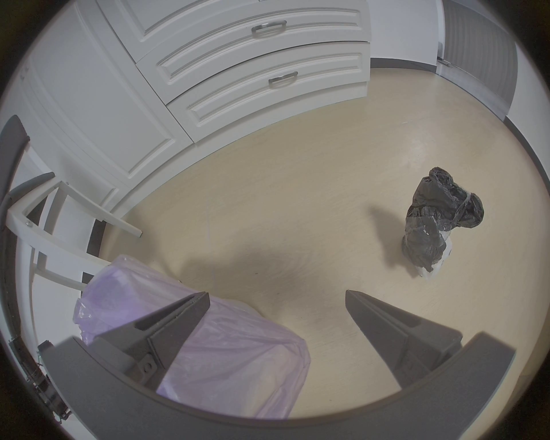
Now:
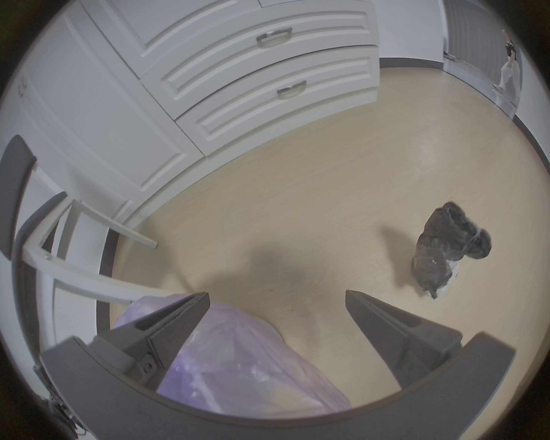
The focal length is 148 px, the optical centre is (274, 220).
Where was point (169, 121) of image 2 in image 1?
[161, 105]
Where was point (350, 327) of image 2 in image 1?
[340, 311]
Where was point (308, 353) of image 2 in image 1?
[296, 340]
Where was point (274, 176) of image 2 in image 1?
[262, 162]
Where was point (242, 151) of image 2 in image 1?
[231, 139]
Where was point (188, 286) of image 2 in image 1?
[171, 272]
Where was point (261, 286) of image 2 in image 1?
[245, 269]
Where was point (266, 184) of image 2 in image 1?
[254, 169]
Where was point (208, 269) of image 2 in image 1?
[191, 254]
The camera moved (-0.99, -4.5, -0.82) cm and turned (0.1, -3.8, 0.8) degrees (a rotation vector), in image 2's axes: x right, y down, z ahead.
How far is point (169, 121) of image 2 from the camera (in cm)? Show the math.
In image 1: (161, 105)
Lens distortion: too large to triangulate
Estimated depth ≈ 36.8 cm
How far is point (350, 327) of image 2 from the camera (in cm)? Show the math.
In image 1: (340, 311)
Lens distortion: too large to triangulate
Estimated depth ≈ 22.8 cm
